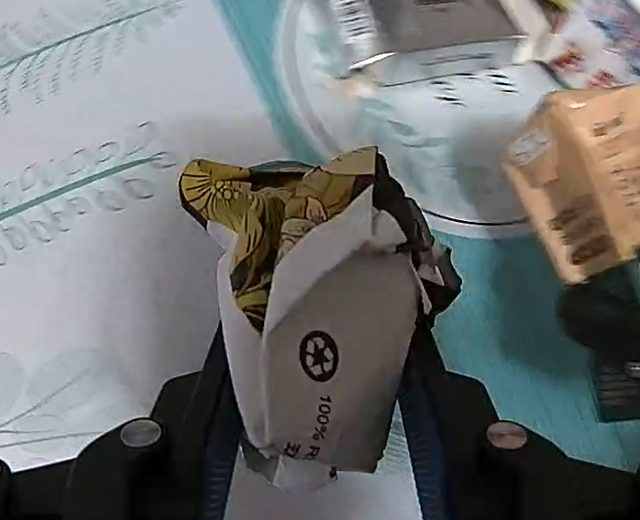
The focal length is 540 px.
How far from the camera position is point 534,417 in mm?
233

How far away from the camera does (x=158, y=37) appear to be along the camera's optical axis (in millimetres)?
250

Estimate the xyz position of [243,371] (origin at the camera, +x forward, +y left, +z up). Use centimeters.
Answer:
(9.3, 1.3, -2.0)

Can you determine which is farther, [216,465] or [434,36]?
[434,36]

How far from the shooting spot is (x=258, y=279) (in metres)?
0.099

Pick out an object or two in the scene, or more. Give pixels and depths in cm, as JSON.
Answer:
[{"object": "crumpled wrapper", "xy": [316, 306], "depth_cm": 9.3}, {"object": "worktop", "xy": [36, 148], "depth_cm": 22.6}]

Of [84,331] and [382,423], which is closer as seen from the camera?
[382,423]

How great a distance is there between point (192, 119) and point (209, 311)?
91 millimetres

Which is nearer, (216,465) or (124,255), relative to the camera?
(216,465)

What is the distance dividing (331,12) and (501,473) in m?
0.246

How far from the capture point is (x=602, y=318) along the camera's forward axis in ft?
0.481

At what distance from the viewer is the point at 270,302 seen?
3.60 inches

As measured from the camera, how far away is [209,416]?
88mm

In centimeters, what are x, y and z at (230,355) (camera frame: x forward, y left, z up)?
(9.6, 1.6, -1.7)

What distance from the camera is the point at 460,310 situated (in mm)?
240

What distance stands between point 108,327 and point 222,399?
0.138 meters

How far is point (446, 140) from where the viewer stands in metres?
0.261

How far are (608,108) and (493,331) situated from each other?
0.120m
